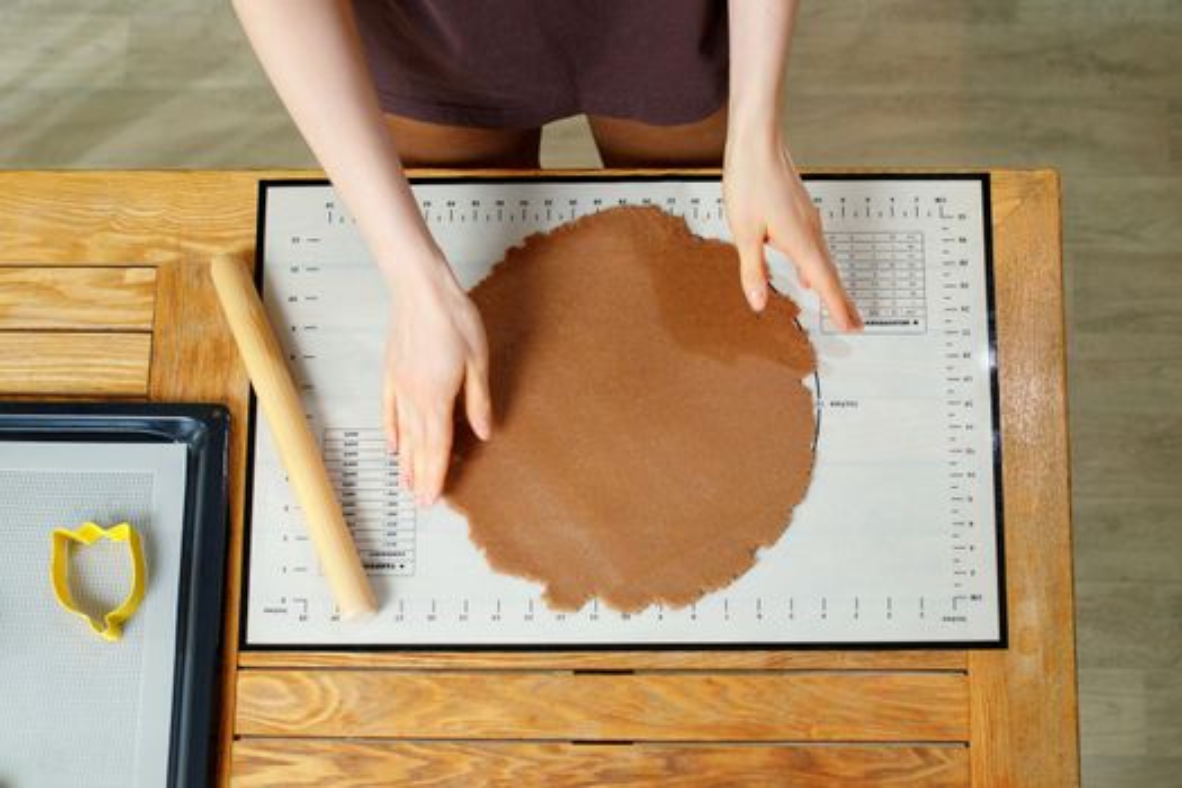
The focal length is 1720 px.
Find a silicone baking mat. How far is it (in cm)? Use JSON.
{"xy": [838, 539], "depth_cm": 138.7}
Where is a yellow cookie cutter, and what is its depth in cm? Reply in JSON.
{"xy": [64, 572], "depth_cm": 138.9}
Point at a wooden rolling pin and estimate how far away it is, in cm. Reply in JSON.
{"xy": [293, 437], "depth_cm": 137.5}
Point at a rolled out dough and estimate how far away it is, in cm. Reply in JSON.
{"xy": [636, 415], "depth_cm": 139.1}
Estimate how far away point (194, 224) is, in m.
1.44
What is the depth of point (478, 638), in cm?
137.9
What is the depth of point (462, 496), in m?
1.39
